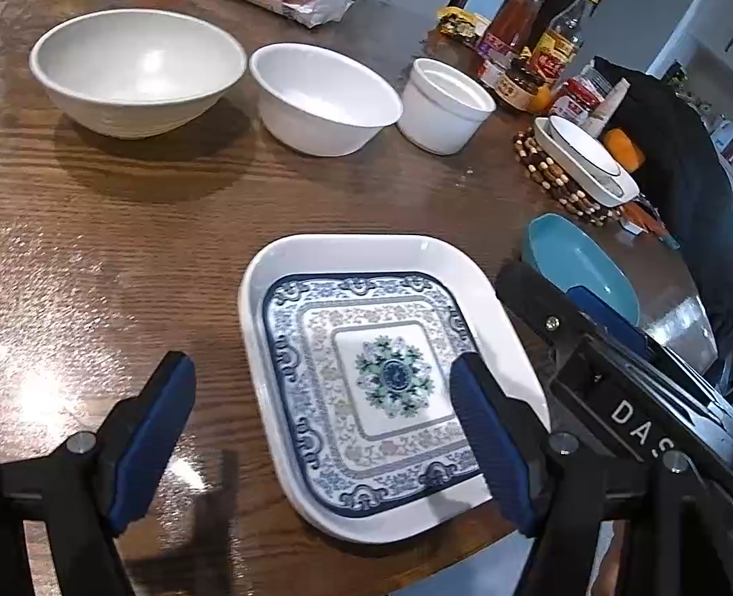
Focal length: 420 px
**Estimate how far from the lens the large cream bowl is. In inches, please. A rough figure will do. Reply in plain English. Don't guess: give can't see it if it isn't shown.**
It's 9 inches away.

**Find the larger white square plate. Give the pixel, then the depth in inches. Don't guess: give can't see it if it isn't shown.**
column 327, row 252, 8 inches

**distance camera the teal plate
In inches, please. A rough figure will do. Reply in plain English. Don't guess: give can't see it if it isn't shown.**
Close to 14 inches.

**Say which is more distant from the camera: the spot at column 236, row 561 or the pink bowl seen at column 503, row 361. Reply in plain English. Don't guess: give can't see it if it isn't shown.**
can't see it

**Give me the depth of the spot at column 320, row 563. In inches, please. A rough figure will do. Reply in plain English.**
Approximately 6 inches.

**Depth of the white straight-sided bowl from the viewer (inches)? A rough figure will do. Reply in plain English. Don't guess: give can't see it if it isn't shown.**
I'd say 12 inches.

